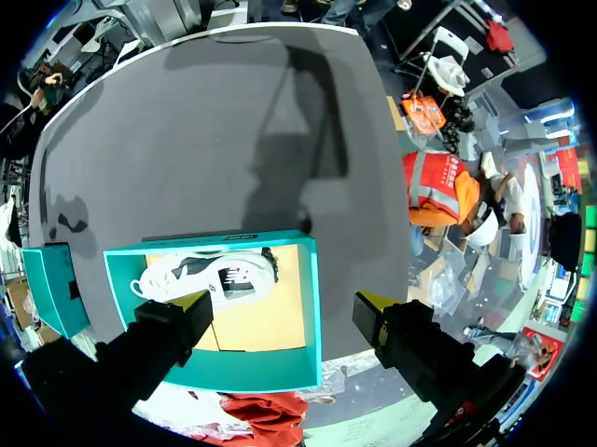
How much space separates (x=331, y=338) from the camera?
0.42 meters

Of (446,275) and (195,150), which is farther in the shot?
(446,275)

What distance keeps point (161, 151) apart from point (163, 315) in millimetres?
442

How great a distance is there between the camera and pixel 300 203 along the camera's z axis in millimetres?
403

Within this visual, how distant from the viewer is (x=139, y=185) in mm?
366

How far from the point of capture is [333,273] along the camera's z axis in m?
0.41

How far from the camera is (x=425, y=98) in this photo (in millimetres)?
1186

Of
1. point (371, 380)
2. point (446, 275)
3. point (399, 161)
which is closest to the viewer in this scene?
point (399, 161)

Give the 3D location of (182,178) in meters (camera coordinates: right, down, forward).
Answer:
(-0.233, -0.094, 0.377)

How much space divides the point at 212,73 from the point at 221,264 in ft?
1.52

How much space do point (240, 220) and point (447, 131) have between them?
188.8 centimetres

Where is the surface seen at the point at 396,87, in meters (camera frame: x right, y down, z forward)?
(0.944, -1.191, 1.250)

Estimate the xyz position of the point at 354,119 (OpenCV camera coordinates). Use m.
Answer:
(0.152, -0.242, 0.407)

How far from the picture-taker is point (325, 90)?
0.40 m

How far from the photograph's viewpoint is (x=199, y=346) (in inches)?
15.00

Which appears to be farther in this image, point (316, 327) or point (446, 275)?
point (446, 275)

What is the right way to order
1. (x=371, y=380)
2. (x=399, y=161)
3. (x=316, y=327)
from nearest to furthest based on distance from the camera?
(x=316, y=327) → (x=399, y=161) → (x=371, y=380)

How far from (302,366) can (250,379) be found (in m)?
0.11

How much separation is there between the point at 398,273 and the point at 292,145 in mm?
398

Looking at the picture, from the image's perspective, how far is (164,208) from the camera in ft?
1.23

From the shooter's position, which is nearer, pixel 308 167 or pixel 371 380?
pixel 308 167

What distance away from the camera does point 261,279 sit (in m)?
0.31

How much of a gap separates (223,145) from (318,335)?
1.332 ft
